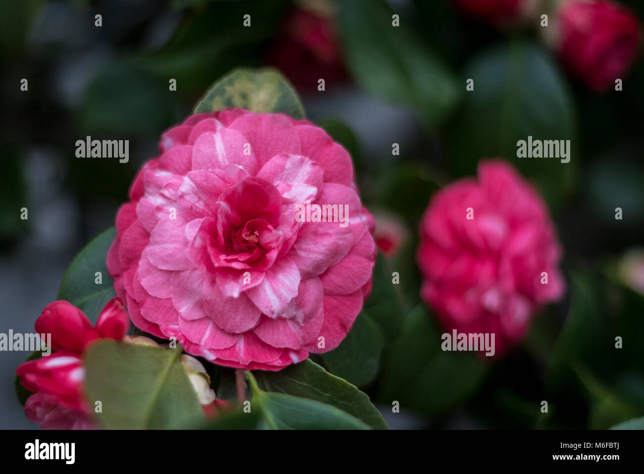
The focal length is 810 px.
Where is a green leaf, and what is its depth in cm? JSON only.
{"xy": [515, 115], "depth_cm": 37.7}
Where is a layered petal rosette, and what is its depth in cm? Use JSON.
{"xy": [244, 240], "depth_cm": 23.9}
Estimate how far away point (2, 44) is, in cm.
35.8
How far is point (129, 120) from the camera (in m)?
0.390
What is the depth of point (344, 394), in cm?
23.9
